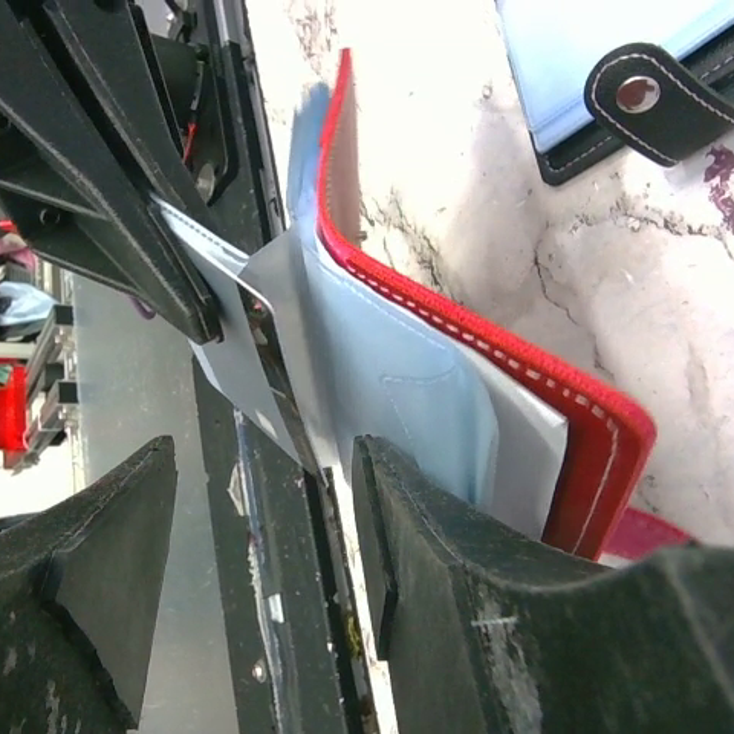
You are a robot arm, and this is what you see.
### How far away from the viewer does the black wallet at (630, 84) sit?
~0.149 meters

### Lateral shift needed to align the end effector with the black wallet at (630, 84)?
0.092 meters right

